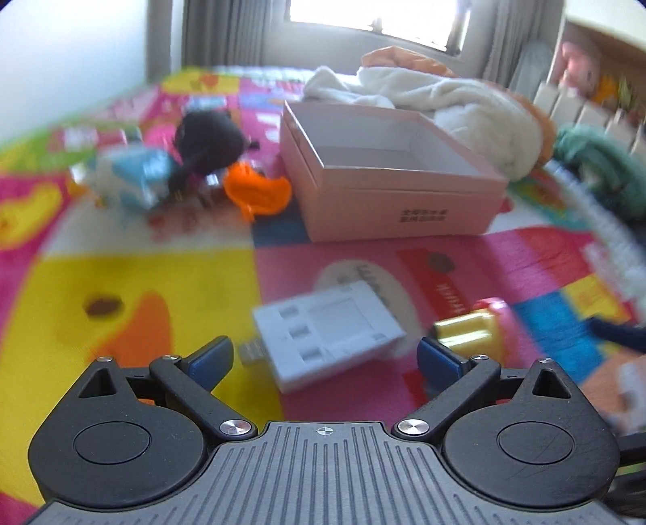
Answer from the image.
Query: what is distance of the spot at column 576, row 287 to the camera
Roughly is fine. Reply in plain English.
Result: About 248 mm.
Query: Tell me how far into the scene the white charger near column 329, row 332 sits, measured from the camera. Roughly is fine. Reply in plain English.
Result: 160 mm.
